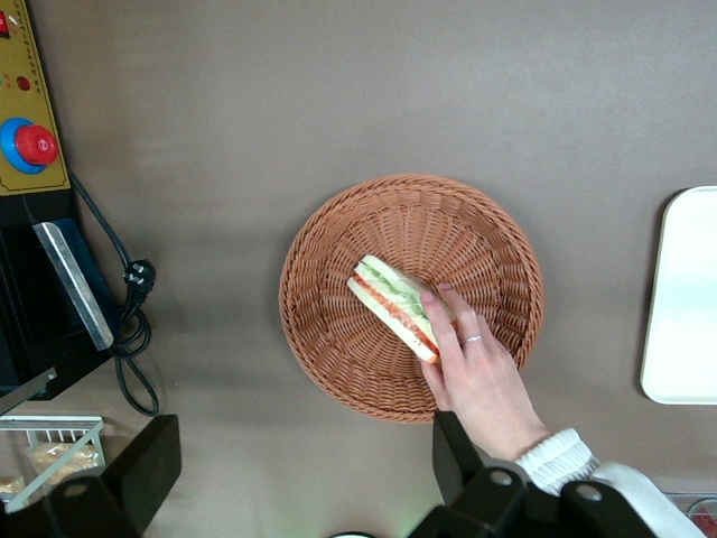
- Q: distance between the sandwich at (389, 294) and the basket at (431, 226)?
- Somewhere around 10.0 centimeters.
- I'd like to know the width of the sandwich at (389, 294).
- 5.7 centimeters wide.
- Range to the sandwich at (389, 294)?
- Close to 46.4 centimeters.
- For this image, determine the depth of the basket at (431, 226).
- 50.2 centimeters from the camera.
